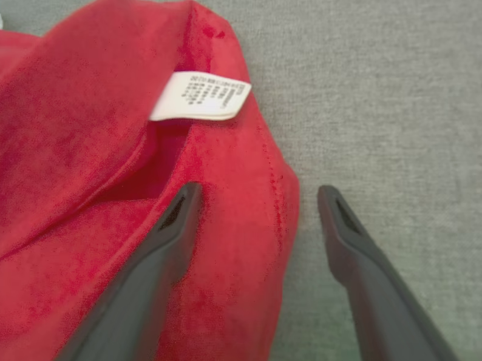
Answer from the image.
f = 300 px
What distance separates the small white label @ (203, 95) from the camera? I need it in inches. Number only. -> 4.1
